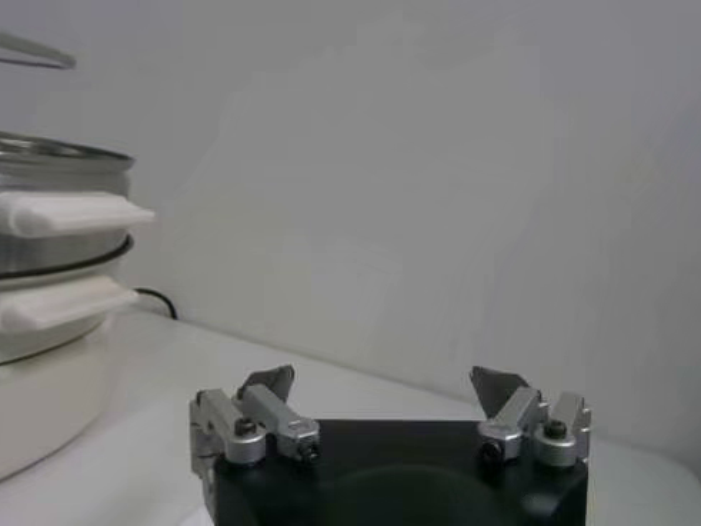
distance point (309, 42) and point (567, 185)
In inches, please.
approximately 13.0 inches
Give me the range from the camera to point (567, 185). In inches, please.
approximately 18.9 inches
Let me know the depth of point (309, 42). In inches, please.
approximately 21.6 inches
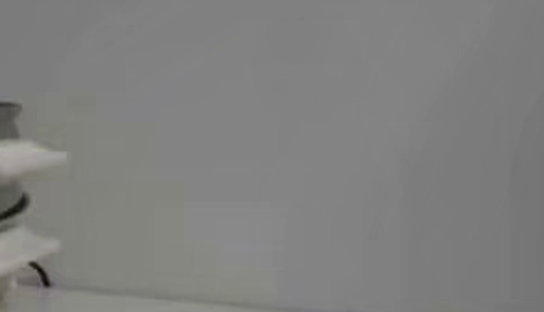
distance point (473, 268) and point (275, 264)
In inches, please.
approximately 8.1 inches
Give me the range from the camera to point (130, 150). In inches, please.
approximately 26.7 inches
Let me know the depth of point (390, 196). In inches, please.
approximately 24.9 inches
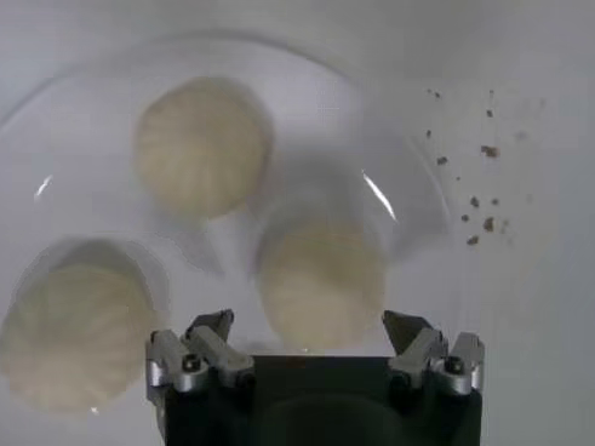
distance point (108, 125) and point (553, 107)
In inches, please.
approximately 13.0 inches
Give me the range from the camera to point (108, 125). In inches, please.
approximately 9.7 inches
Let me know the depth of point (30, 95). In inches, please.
approximately 9.9 inches
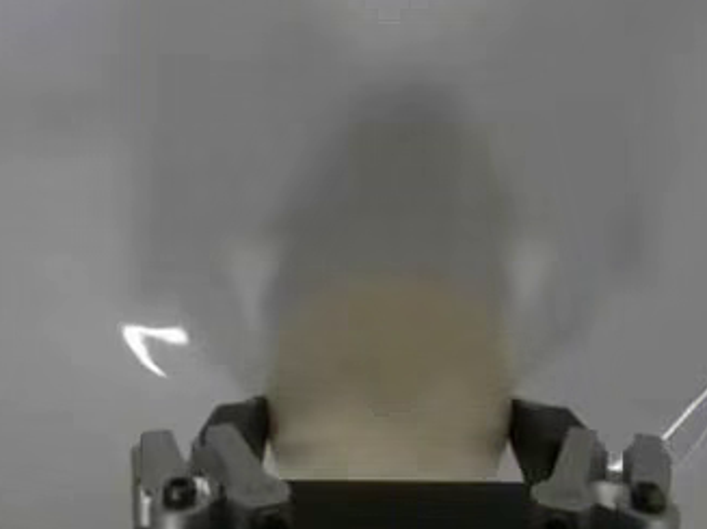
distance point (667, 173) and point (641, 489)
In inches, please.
approximately 5.1 inches
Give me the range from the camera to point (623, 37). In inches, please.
approximately 9.4 inches
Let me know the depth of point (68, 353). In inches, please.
approximately 9.2 inches
